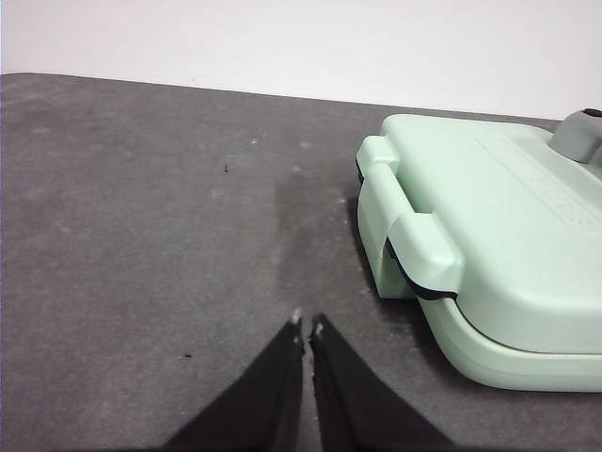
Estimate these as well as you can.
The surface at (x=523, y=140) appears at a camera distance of 36.6 centimetres.
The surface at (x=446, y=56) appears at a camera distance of 68.2 centimetres.
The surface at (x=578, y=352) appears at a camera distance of 21.3 centimetres.
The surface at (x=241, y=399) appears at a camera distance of 7.9 centimetres.
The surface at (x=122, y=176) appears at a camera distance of 41.5 centimetres.
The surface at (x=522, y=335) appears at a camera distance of 20.6 centimetres.
